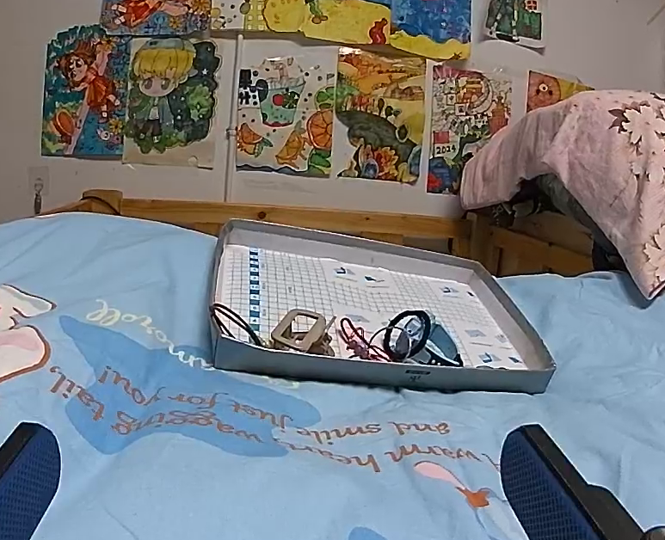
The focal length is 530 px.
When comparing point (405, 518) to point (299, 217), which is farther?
point (299, 217)

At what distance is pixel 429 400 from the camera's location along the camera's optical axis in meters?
0.45

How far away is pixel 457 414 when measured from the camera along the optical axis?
16.67 inches

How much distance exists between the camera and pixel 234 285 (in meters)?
0.57

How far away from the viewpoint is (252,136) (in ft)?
4.62

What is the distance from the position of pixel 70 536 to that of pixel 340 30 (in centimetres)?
142.8

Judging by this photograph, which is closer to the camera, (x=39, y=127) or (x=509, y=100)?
(x=39, y=127)

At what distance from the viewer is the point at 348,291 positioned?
620 millimetres

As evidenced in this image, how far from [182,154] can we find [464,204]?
78.2cm

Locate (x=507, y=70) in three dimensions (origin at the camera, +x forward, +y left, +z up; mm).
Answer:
(1471, -539, 603)

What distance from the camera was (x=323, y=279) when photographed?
0.63 metres

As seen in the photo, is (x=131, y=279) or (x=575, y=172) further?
(x=575, y=172)

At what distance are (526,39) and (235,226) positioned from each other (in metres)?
1.27

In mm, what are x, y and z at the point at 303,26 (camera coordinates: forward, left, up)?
(1361, 70, 676)

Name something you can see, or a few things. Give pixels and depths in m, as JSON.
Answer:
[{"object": "shallow grey tray", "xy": [506, 380], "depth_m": 0.502}, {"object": "jewelry", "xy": [359, 338], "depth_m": 0.541}]

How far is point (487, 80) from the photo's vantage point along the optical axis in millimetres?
1469

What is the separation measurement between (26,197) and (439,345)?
4.294 ft

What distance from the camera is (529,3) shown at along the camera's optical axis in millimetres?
1436
